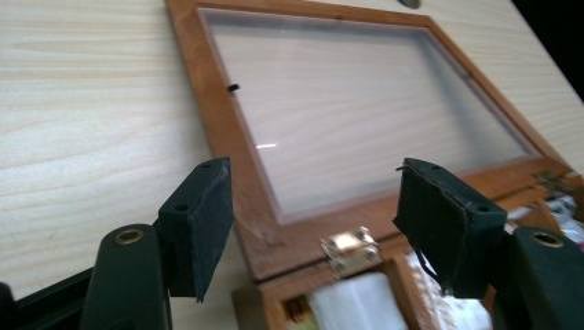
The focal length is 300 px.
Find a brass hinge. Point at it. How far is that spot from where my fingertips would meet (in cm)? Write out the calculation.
Where the fingertips would meet: at (319, 182), depth ≈ 11.2 cm
Brass hinge: at (351, 248), depth ≈ 12.6 cm
Ahead = object depth - fingertip depth = 12.6 - 11.2 = 1.4 cm
Right of the fingertips ≈ 1.5 cm
Down from the fingertips ≈ 2.9 cm
Total distance = sqrt(ahead^2 + right^2 + down^2) = sqrt(1.4^2 + 1.5^2 + 2.9^2) = 3.6 cm
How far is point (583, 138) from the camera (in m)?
0.365
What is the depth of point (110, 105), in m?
0.163
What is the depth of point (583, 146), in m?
0.356
